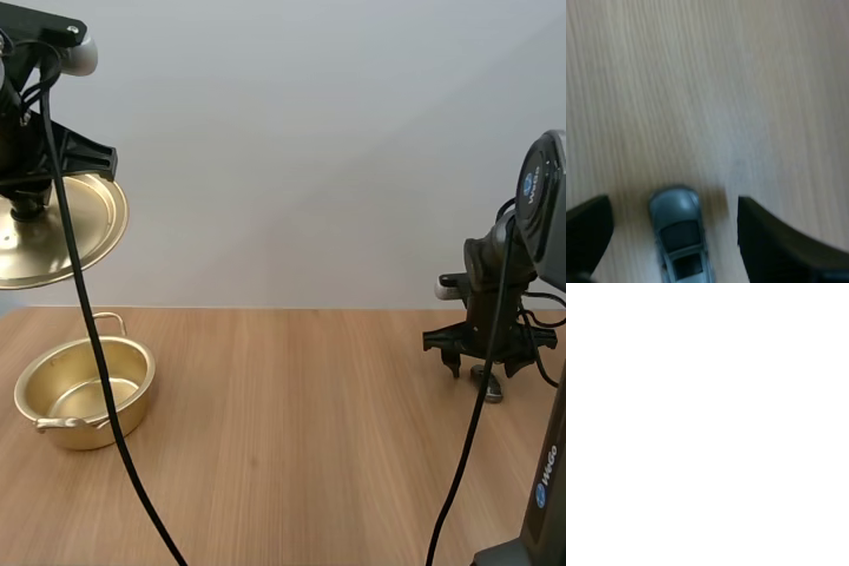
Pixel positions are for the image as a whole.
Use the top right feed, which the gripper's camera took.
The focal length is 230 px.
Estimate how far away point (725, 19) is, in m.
0.138
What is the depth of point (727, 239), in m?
0.132
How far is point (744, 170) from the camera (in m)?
0.136
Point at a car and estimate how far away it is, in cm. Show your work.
Position in the image: (678, 230)
Opposite edges: (656, 241), (703, 232)
Size in pixels = √((703 - 656)² + (241 - 232)²) = 48 px
Actual size ≈ 2.3 cm
Depth = focal length · actual size / size in pixels = 230 · 2.3 / 48 = 11.0 cm
